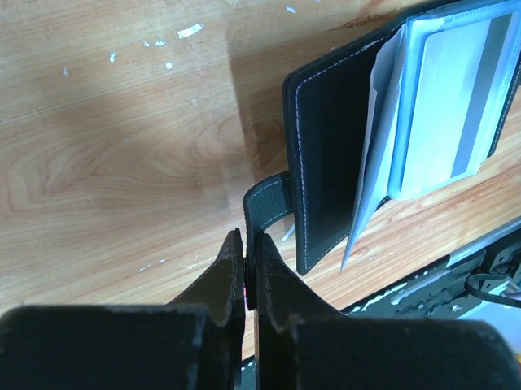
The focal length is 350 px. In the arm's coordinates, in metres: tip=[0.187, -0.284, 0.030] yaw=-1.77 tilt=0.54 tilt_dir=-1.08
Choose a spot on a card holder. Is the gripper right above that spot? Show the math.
Card holder: at (312, 191)
Spot straight below the gripper: (231, 212)
Error right in the image ≈ 0.028 m
Error up in the image ≈ 0.017 m
Image right, in the arm's axes = (cos(yaw), sin(yaw)) = (cos(-1.77), sin(-1.77)) = (-0.198, -0.980)
Image up, in the arm's axes = (-sin(yaw), cos(yaw)) = (0.980, -0.198)
Move = error right · image right + error up · image up = 0.028 · (-0.198, -0.980) + 0.017 · (0.980, -0.198) = (0.011, -0.031) m
Goal = tip + move = (0.187, -0.284) + (0.011, -0.031) = (0.198, -0.315) m
Distance to move = √(0.011² + (-0.031)²) = 0.033 m
Lined up (within 0.02 m)? 0.033 ≥ 0.02, so no
